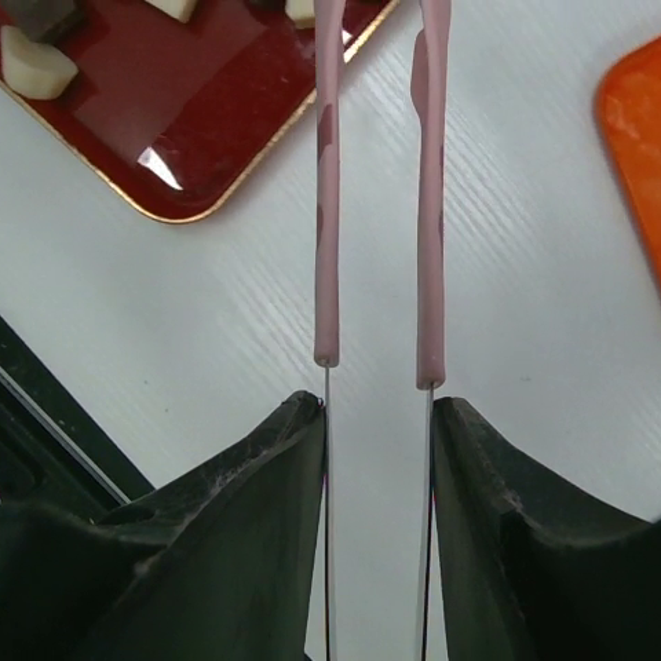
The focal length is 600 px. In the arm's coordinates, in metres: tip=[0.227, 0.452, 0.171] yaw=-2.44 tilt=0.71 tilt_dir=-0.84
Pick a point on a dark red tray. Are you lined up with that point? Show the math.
Dark red tray: at (187, 95)
Going straight down, the gripper lands at: (388, 314)
Offset right in the picture ~ -0.097 m
Offset up in the picture ~ 0.104 m
Picture right, in the arm's axes = (cos(yaw), sin(yaw)) = (cos(-2.44), sin(-2.44)) = (-0.764, -0.645)
Picture up, in the arm's axes = (-sin(yaw), cos(yaw)) = (0.645, -0.764)
Move = offset right * picture right + offset up * picture up = -0.097 * (-0.764, -0.645) + 0.104 * (0.645, -0.764) = (0.141, -0.017) m
Goal = tip + move = (0.227, 0.452) + (0.141, -0.017) = (0.368, 0.435) m
Distance to move = sqrt(0.141**2 + (-0.017)**2) = 0.142 m
Lined up (within 0.02 m)? 0.142 >= 0.02, so no
